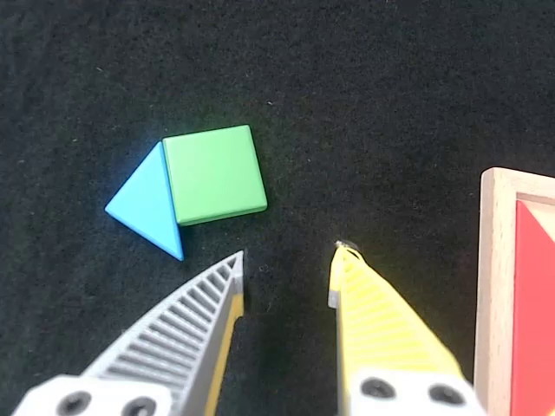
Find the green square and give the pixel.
214,173
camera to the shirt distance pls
I can't find the shirt in this picture.
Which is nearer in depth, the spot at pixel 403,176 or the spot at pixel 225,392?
Comparing the spot at pixel 403,176 with the spot at pixel 225,392, the nearer to the camera is the spot at pixel 225,392.
